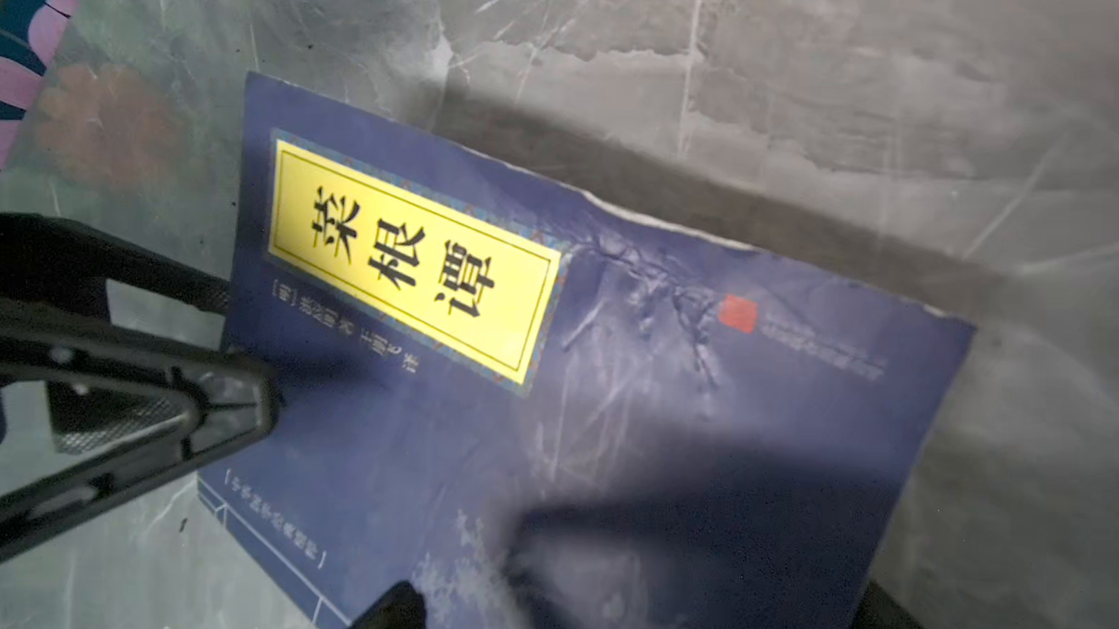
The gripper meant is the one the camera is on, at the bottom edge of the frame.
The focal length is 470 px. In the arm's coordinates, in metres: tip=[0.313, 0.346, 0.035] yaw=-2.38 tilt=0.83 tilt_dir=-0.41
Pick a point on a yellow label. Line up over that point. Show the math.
Yellow label: pixel (445, 271)
Where the gripper would land: (624, 604)
Gap right in the image ≈ -0.039 m
Gap up in the image ≈ 0.068 m
Image right, in the arm's axes = (cos(yaw), sin(yaw)) = (cos(-2.38), sin(-2.38)) = (-0.724, -0.690)
Image up, in the arm's axes = (-sin(yaw), cos(yaw)) = (0.690, -0.724)
Move = gap right × image right + gap up × image up = -0.039 × (-0.724, -0.690) + 0.068 × (0.690, -0.724) = (0.075, -0.022) m
Target = tip + move = (0.313, 0.346) + (0.075, -0.022) = (0.388, 0.324) m
Length of the move = √(0.075² + (-0.022)²) = 0.078 m
Lined up before moving (within 0.02 m)? 0.078 ≥ 0.02, so no
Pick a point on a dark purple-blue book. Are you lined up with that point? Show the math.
Dark purple-blue book: pixel (604, 421)
Where the gripper would land: (624, 604)
Gap right in the image ≈ -0.001 m
Gap up in the image ≈ 0.034 m
Image right, in the arm's axes = (cos(yaw), sin(yaw)) = (cos(-2.38), sin(-2.38)) = (-0.724, -0.690)
Image up, in the arm's axes = (-sin(yaw), cos(yaw)) = (0.690, -0.724)
Move = gap right × image right + gap up × image up = -0.001 × (-0.724, -0.690) + 0.034 × (0.690, -0.724) = (0.024, -0.024) m
Target = tip + move = (0.313, 0.346) + (0.024, -0.024) = (0.337, 0.322) m
Length of the move = √(0.024² + (-0.024)²) = 0.034 m
Lined up (within 0.02 m)? 0.034 ≥ 0.02, so no
